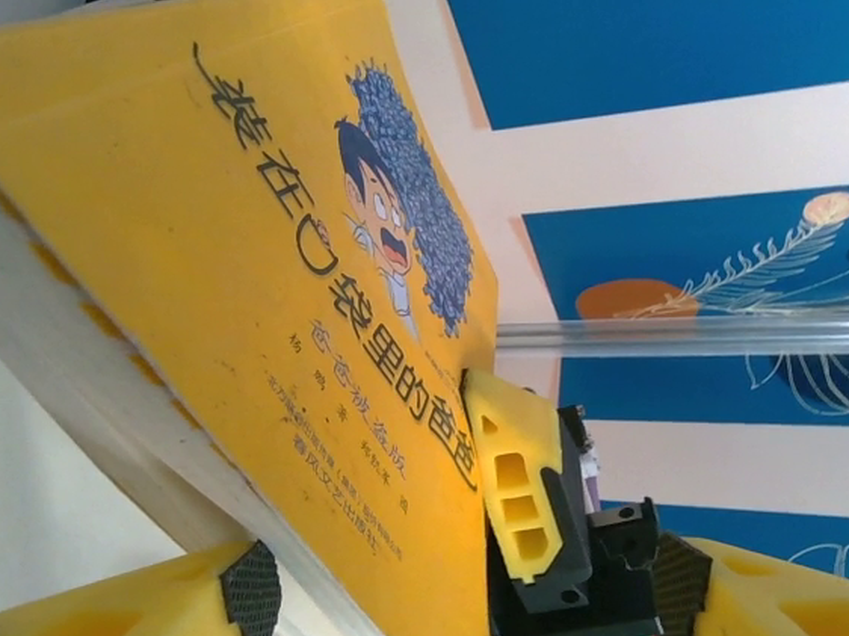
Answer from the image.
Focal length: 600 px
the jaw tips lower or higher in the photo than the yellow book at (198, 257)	lower
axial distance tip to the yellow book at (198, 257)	12 mm
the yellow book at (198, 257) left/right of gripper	left
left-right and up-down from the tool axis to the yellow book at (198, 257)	left by 38 mm / up by 47 mm
